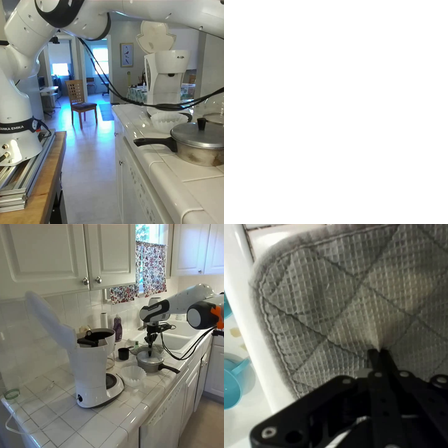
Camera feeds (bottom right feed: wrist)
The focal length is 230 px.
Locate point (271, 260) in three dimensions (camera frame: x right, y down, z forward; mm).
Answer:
(-39, -46, 138)

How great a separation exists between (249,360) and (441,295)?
1.161 feet

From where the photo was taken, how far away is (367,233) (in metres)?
0.137

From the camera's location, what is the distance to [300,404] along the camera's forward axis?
0.332 feet

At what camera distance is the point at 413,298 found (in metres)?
0.157

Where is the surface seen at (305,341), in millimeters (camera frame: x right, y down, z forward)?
(-21, 4, 160)

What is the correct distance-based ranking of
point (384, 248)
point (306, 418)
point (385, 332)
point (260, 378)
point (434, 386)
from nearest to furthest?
point (306, 418), point (434, 386), point (384, 248), point (385, 332), point (260, 378)

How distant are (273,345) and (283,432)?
8.4cm

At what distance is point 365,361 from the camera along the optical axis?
0.172m

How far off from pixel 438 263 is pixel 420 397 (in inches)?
3.81

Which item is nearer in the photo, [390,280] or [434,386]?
[434,386]

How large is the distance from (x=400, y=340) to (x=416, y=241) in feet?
0.223

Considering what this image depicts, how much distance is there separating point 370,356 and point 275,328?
0.222 ft

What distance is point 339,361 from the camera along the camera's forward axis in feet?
0.558

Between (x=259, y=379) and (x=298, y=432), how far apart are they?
142 millimetres

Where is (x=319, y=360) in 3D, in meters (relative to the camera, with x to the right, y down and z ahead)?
(-0.012, 0.018, 0.167)

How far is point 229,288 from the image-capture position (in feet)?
0.581

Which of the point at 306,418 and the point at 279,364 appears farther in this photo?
the point at 279,364

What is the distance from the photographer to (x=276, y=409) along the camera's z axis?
23.0cm

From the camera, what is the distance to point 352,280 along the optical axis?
0.148m

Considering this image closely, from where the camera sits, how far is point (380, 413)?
0.292 ft

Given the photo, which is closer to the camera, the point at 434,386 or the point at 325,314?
the point at 434,386

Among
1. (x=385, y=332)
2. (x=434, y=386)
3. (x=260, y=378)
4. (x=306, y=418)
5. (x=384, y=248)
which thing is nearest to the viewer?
(x=306, y=418)
